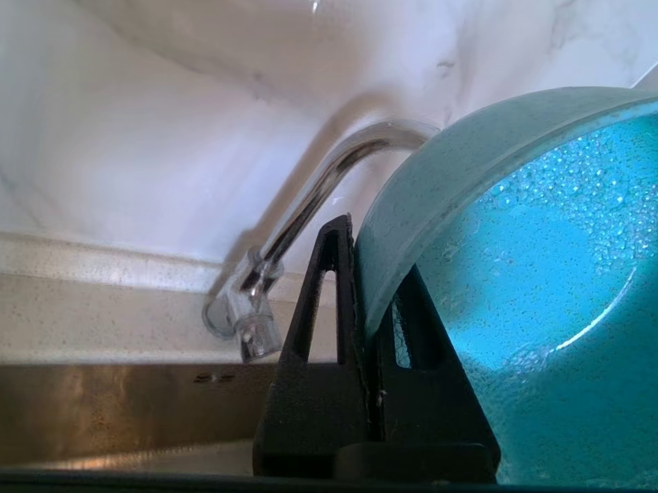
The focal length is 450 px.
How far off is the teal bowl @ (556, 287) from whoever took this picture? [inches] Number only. 6.8
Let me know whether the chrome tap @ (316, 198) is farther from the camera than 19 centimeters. Yes
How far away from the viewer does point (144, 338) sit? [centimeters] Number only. 44.9
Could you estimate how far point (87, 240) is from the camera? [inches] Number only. 17.4
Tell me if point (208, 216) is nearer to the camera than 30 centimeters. No
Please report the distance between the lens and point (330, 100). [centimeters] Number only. 43.2
